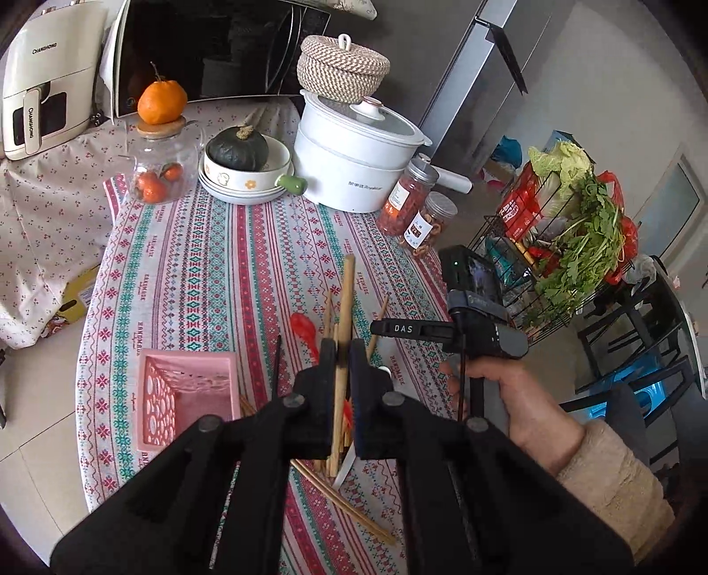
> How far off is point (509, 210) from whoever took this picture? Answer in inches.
18.8
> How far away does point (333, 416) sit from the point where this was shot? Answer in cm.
7.2
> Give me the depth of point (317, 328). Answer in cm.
33.3
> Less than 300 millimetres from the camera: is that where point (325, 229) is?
no
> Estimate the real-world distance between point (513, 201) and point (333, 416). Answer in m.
0.570
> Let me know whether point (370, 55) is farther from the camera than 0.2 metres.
yes
